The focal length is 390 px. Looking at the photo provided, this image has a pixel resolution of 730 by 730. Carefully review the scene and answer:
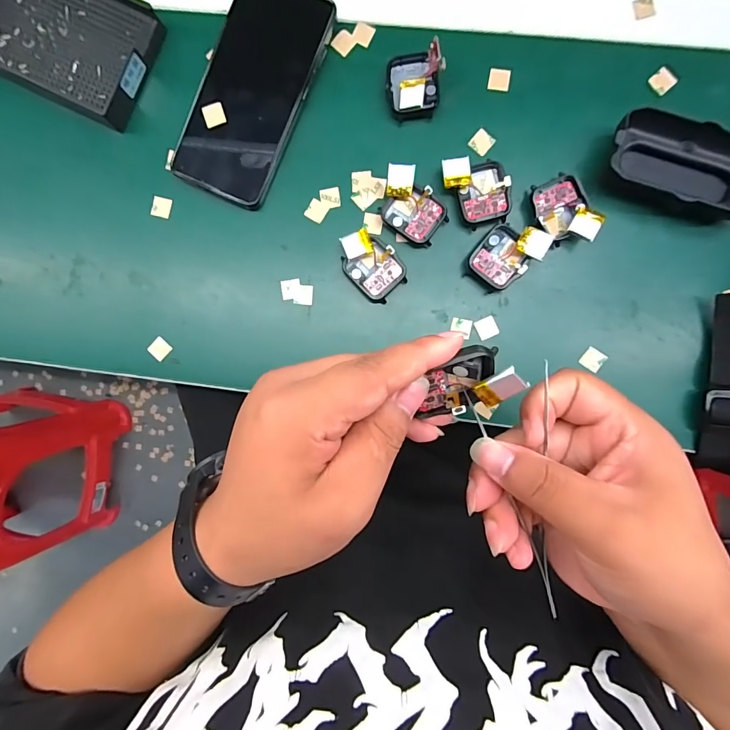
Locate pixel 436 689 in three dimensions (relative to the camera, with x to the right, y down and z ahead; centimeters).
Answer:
(3.4, 15.9, 19.6)

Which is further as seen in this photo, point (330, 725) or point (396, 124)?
point (396, 124)

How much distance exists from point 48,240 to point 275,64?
23.4cm

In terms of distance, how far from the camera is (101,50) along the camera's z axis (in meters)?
0.29

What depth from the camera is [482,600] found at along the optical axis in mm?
256

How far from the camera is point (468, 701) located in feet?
0.64

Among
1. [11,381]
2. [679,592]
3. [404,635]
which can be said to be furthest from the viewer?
[11,381]

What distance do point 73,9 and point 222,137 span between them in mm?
154

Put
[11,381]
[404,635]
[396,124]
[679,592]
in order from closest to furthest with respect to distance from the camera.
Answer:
[679,592]
[404,635]
[396,124]
[11,381]

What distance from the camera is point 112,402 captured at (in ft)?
3.32

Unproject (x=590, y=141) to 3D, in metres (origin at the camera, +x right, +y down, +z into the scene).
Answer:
(0.170, -0.171, 0.315)

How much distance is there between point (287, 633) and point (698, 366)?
34.7 centimetres

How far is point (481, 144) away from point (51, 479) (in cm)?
135.1

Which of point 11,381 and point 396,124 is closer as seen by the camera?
point 396,124

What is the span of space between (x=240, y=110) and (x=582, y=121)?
26.3cm

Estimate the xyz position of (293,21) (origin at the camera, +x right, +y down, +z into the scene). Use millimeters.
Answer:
(-55, -256, 289)

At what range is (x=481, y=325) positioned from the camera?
1.040ft

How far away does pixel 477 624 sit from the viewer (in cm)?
23.6

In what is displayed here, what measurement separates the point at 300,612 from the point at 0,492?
2.596 ft

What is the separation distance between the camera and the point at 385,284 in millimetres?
308

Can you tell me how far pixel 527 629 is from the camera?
239 millimetres

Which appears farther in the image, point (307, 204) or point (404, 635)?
point (307, 204)

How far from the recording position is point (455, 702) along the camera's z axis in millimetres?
193
